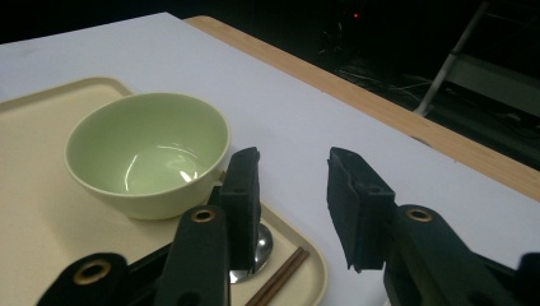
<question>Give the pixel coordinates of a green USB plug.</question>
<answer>No green USB plug in view, so I can't say.</answer>
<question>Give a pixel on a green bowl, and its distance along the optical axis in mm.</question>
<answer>column 148, row 153, 280 mm</answer>
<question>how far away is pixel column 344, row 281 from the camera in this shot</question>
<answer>220 mm.</answer>
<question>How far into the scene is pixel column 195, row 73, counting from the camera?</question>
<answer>415 mm.</answer>
